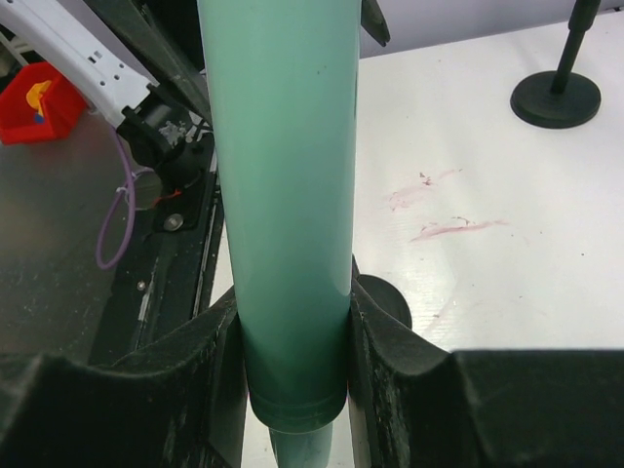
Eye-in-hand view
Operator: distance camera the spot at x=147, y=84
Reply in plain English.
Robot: It's about 19.0 inches away.
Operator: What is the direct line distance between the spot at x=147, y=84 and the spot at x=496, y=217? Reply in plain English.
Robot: About 18.2 inches.
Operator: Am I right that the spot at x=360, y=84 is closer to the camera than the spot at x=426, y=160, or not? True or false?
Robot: False.
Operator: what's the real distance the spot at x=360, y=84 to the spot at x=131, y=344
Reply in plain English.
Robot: Around 20.8 inches.
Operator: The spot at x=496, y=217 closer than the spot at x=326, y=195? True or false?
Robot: False.
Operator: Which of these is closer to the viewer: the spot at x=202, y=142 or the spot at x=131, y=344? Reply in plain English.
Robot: I'd say the spot at x=131, y=344.
